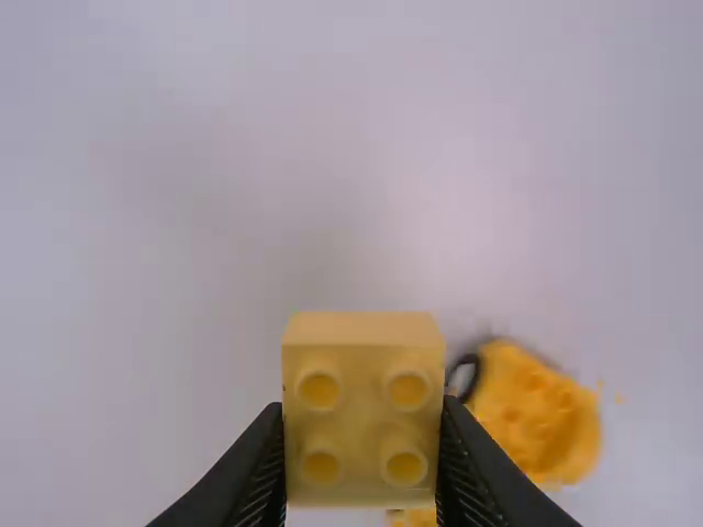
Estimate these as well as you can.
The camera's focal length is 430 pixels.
The camera's distance to the surface at column 387, row 477 comes out to nine centimetres.
A straight line from the small yellow plastic block at column 363, row 349 to the surface at column 500, row 404 would be ten centimetres long.
Comparing the surface at column 287, row 474 and the surface at column 537, row 116, the more distant object is the surface at column 537, row 116.
As the crow flies, the surface at column 655, row 189 to the surface at column 580, row 500 is fifteen centimetres.
Measured from the camera, the small yellow plastic block at column 363, row 349 is nine centimetres away.
